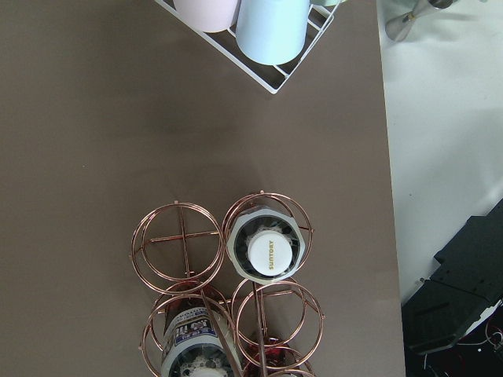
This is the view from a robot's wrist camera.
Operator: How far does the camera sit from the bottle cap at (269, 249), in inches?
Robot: about 9.9 in
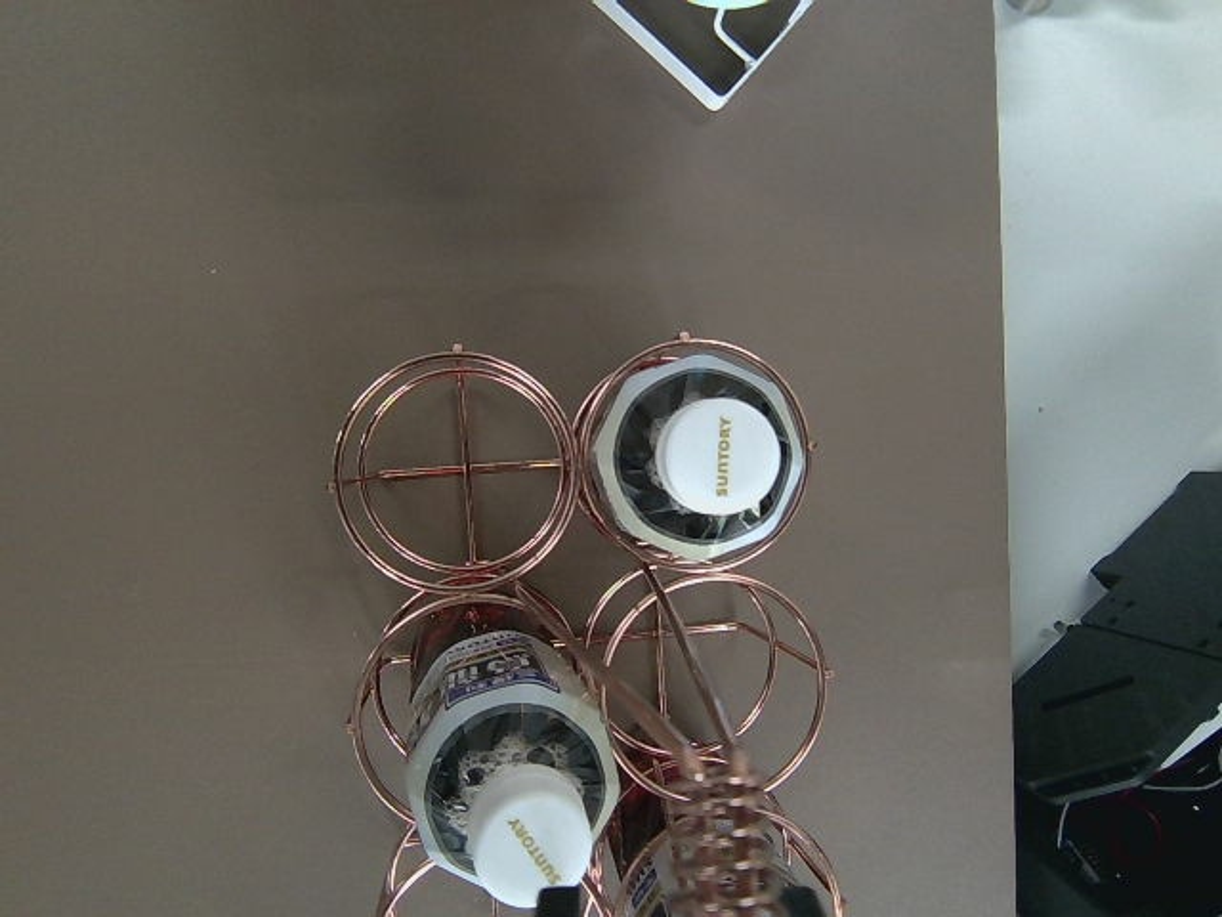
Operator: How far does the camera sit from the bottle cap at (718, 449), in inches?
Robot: about 8.8 in
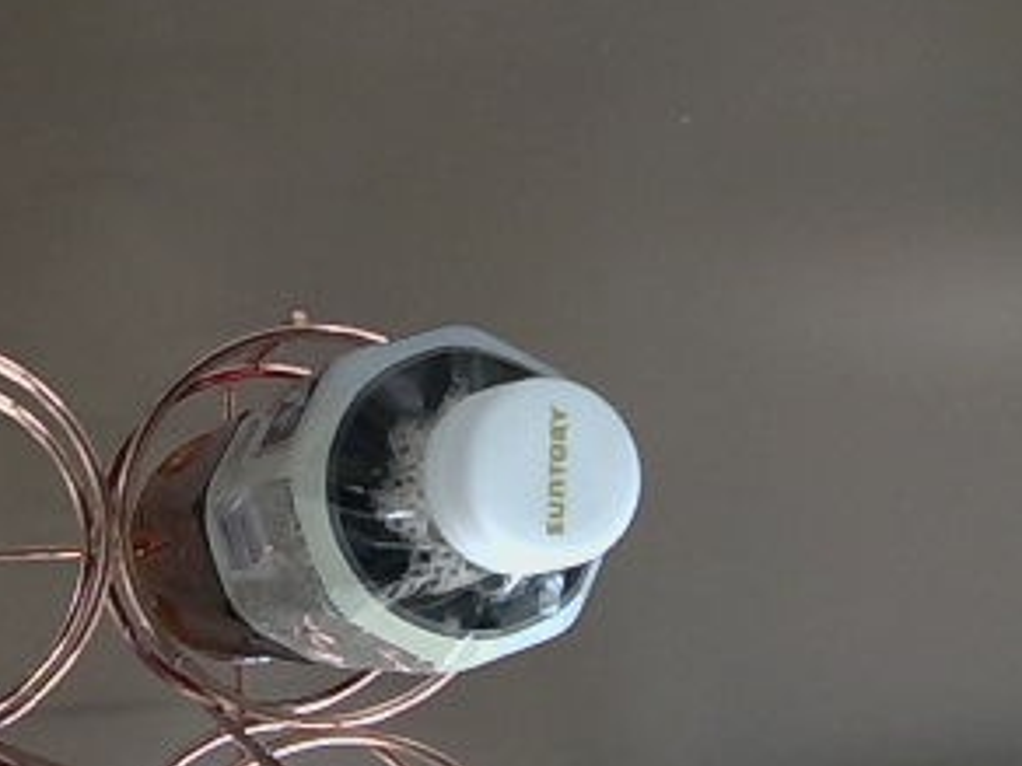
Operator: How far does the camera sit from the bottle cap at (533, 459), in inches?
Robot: about 10.8 in
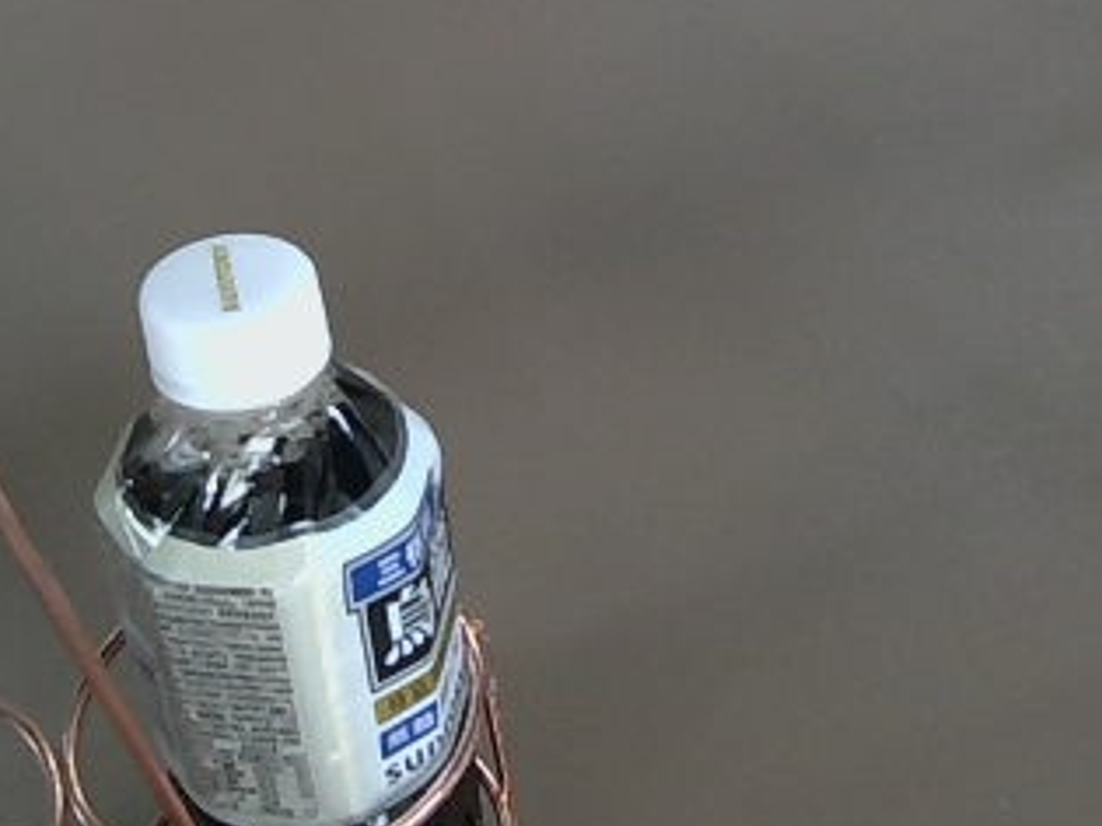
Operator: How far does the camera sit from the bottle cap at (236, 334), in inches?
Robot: about 10.2 in
